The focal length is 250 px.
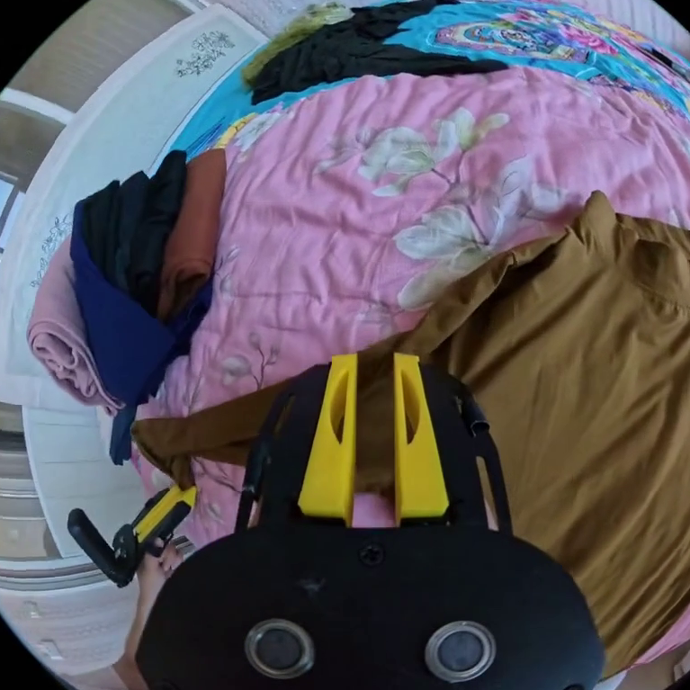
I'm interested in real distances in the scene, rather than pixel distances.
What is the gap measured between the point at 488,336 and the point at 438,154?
0.18 meters

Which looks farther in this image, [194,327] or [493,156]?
[194,327]

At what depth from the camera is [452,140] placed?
18.4 cm

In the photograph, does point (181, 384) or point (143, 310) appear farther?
point (181, 384)

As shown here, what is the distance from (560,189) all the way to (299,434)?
0.835 feet

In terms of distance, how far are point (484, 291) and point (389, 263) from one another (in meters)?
0.09

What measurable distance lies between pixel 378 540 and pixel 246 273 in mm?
291

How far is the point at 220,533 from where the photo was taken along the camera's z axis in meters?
0.27

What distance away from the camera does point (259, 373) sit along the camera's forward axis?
0.25 meters

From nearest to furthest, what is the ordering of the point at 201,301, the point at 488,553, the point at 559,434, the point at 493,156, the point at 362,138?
the point at 488,553
the point at 559,434
the point at 493,156
the point at 362,138
the point at 201,301

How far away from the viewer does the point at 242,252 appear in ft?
0.94

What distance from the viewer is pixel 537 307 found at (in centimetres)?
13.6

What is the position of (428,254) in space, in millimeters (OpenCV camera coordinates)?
(66, -73, 188)

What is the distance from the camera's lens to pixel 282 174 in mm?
276

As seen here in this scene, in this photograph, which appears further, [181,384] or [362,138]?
[181,384]

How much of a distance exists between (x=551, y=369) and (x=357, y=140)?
295 mm

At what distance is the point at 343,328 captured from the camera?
0.21 m

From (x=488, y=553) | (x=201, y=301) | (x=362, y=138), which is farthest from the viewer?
(x=201, y=301)

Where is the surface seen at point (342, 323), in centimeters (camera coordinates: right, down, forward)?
(-0.2, -1.8, 21.4)

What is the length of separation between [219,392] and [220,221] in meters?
0.24

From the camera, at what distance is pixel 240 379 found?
0.868ft

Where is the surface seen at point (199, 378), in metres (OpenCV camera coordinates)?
(-0.195, 0.042, 0.306)

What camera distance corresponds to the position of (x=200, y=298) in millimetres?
297
